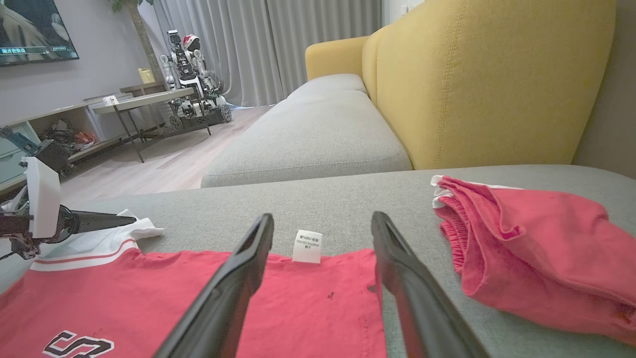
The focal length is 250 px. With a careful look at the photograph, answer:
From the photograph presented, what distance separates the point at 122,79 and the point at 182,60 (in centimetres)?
82.7

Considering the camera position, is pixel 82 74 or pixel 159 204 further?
pixel 82 74

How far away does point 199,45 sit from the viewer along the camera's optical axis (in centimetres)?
326.9

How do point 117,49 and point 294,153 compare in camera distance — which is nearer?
point 294,153

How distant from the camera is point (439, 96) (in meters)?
0.477

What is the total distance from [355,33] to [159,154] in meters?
2.700

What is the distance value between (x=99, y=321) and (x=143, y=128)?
324.8 cm

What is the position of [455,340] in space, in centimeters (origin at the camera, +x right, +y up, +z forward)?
(3.1, -3.7, 5.5)

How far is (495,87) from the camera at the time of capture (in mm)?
429

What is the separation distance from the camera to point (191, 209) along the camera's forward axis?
379 millimetres

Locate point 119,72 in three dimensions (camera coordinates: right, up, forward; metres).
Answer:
(-2.264, 1.213, 2.737)

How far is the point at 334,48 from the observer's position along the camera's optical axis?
7.923ft

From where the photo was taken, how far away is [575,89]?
0.408 metres

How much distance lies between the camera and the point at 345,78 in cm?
200.6

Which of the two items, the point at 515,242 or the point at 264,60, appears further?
the point at 264,60

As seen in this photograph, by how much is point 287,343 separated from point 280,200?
0.691ft

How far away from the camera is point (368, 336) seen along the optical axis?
0.572 feet

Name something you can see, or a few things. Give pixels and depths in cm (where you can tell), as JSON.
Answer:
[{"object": "backrest", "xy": [487, 79], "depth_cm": 42.7}, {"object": "crumpled shorts", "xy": [536, 239]}]
